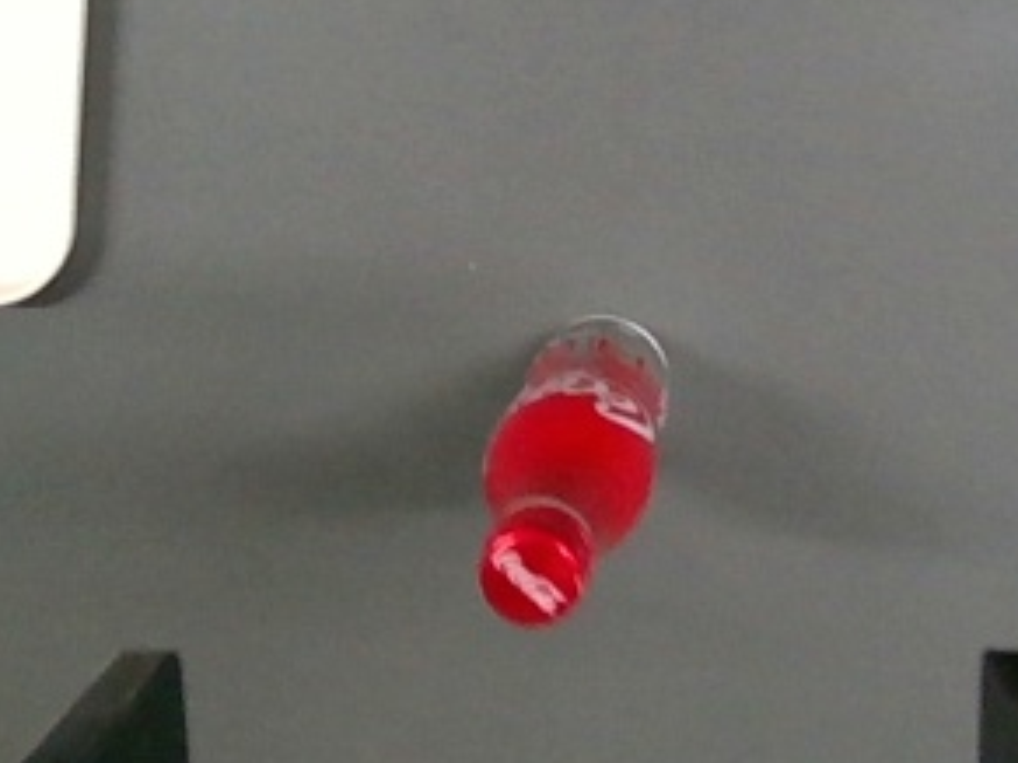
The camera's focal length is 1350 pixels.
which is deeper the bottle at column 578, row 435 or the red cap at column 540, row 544 the bottle
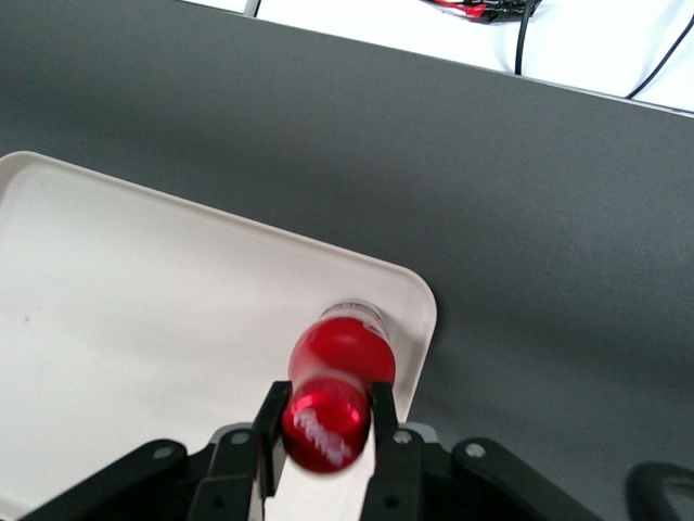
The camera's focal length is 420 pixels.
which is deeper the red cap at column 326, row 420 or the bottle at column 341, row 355 the bottle
